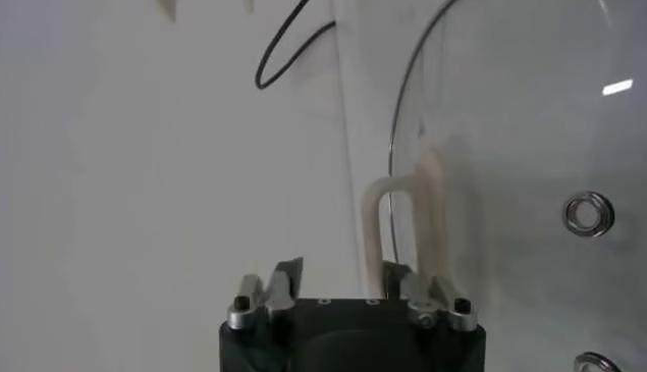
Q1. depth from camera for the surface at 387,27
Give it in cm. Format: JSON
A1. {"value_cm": 35.0}

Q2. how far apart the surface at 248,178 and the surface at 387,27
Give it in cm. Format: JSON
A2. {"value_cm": 28.5}

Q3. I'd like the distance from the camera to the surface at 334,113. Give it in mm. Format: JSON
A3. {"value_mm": 532}

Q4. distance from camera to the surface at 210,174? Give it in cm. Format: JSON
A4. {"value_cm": 49.7}

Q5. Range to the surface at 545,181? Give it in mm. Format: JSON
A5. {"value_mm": 178}

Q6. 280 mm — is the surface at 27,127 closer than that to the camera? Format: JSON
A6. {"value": false}

